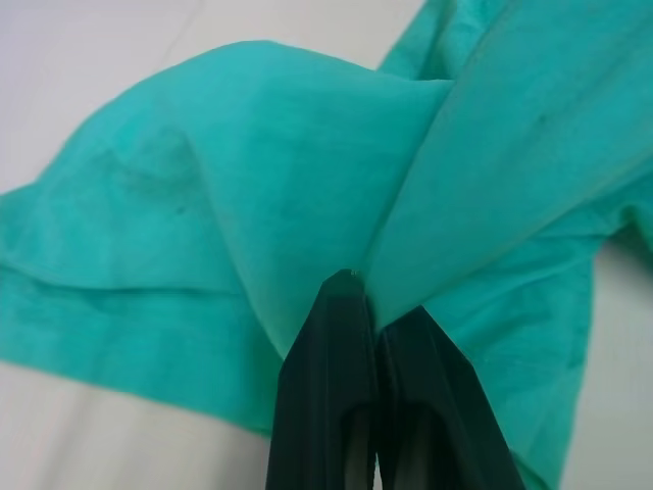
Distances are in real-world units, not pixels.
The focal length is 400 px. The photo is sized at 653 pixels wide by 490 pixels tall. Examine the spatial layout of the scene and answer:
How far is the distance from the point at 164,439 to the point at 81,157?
0.12 m

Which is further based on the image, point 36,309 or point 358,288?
point 36,309

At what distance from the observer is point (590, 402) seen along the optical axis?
108 millimetres

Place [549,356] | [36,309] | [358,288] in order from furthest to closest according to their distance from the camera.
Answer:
[36,309]
[549,356]
[358,288]

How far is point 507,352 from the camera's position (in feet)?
0.35

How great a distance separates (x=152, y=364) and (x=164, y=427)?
0.80 inches

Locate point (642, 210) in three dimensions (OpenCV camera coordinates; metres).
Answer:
(0.091, -0.010, 0.115)

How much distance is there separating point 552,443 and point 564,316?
3.4 cm

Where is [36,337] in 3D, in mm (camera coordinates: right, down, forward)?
(-104, 32, 140)

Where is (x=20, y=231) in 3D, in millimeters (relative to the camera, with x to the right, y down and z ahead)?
(-121, -6, 156)

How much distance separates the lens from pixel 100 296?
14.2cm

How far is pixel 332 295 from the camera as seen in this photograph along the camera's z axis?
0.07 meters

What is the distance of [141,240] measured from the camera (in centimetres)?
14.3

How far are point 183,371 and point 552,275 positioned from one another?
117 millimetres

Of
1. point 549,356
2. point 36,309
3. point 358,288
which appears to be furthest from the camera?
point 36,309

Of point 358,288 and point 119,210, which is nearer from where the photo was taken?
point 358,288

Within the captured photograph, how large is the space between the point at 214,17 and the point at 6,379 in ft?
0.74

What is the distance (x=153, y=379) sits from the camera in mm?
129

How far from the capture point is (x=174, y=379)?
12.8cm

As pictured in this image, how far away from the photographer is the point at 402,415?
0.197 ft

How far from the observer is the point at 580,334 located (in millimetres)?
112
